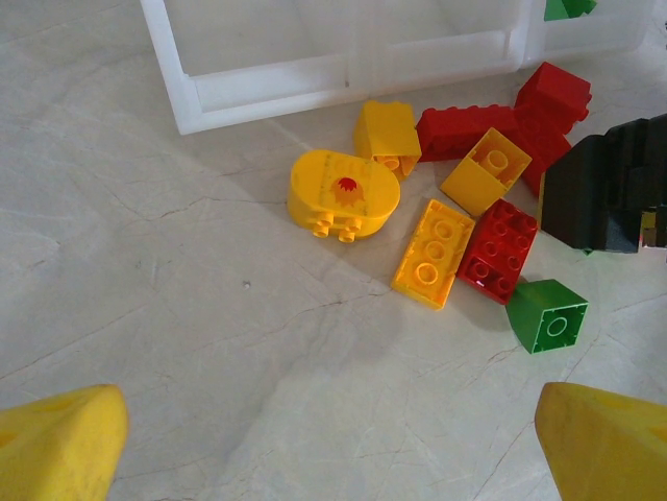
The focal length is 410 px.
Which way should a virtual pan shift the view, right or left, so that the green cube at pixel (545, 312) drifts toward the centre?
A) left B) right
B
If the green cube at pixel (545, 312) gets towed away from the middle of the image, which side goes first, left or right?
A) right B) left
A
